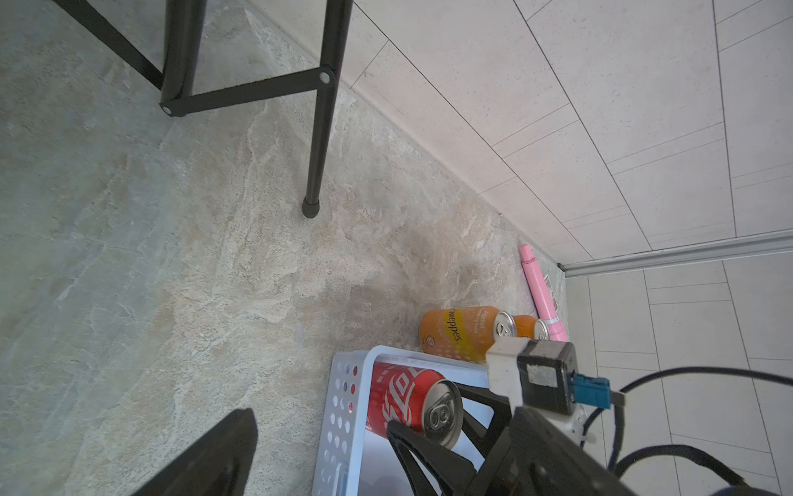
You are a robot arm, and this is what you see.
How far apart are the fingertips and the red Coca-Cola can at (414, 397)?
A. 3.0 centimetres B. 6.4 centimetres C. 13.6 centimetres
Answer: C
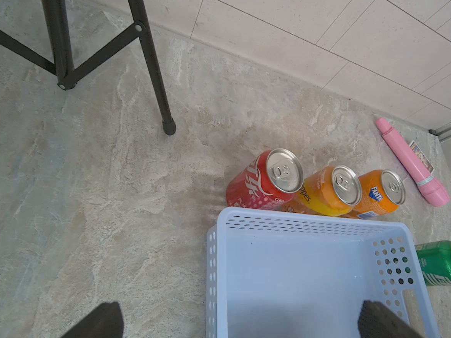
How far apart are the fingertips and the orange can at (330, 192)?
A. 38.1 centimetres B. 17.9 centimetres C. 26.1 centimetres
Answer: C
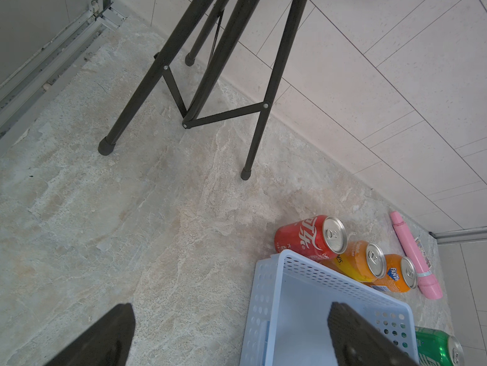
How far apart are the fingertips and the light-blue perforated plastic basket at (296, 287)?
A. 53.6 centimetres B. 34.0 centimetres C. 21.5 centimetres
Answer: B
